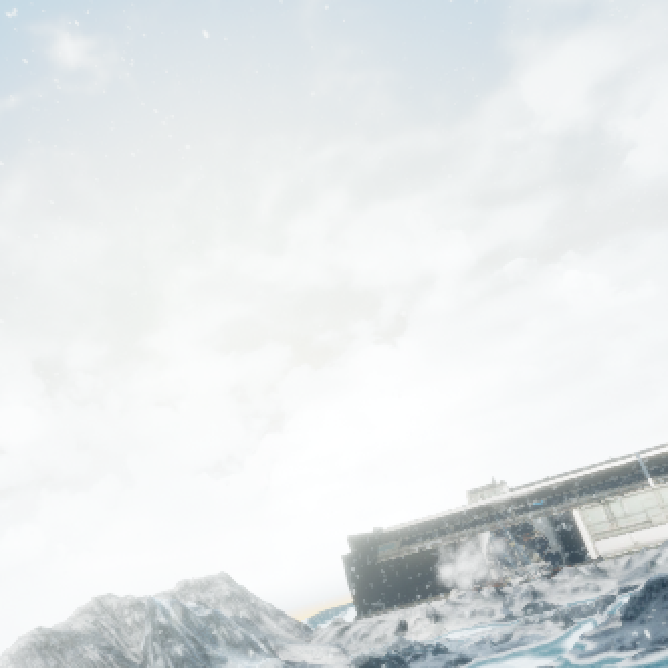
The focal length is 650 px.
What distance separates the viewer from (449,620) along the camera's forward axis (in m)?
32.7

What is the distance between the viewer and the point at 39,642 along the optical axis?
26.4 metres

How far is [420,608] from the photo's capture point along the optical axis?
34.2m

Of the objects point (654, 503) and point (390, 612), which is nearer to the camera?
point (654, 503)

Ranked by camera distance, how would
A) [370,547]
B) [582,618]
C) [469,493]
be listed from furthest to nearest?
[469,493], [370,547], [582,618]

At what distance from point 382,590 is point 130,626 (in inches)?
606

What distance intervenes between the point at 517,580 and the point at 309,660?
1244 cm

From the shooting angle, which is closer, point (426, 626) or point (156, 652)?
point (156, 652)

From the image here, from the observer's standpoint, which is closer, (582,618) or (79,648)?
(582,618)

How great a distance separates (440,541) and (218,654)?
15.5m

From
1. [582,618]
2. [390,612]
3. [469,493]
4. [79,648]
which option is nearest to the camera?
[582,618]

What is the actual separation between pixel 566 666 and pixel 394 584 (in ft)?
67.2

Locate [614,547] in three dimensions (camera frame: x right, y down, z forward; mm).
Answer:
(14401, 11620, 35526)

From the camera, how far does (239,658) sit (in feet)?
96.8

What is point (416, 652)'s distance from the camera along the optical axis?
80.8 feet

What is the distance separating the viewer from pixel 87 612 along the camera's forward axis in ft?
105

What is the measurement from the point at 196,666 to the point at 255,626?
728cm

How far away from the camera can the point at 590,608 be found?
2663 cm

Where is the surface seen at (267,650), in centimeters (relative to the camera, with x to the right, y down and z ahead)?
(-349, 1591, 3098)

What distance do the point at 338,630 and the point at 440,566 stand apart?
7318 millimetres

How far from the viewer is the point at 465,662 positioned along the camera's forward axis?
2304 cm

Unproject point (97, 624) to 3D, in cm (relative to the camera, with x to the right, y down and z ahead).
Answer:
(-1232, 1525, 3136)

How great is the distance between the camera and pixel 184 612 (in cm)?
3211
